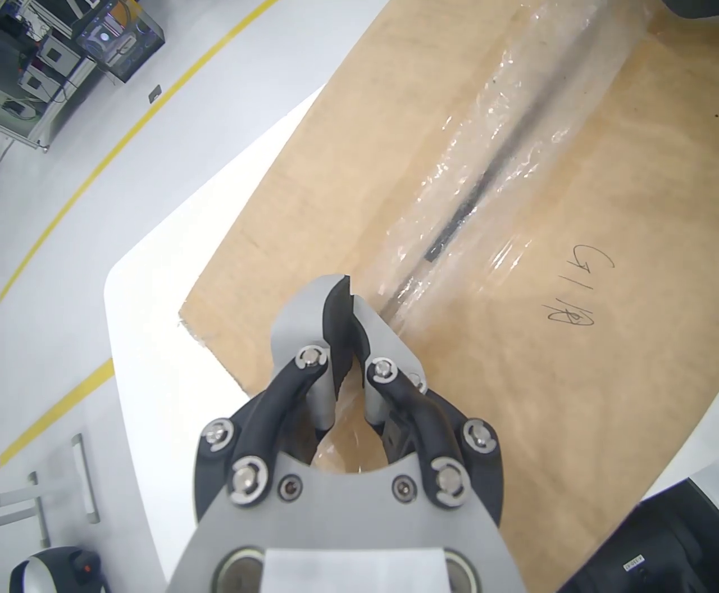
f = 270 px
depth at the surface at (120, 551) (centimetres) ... 115
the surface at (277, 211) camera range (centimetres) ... 17
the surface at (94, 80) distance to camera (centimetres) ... 213
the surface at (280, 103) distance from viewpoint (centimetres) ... 127
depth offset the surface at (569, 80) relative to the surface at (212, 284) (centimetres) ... -6
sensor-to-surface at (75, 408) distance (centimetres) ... 144
